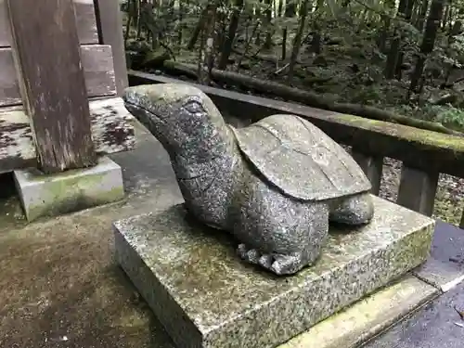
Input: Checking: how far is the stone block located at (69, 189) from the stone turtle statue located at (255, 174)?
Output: Around 0.85 metres.
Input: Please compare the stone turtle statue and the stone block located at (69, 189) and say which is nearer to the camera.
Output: I'd say the stone turtle statue.
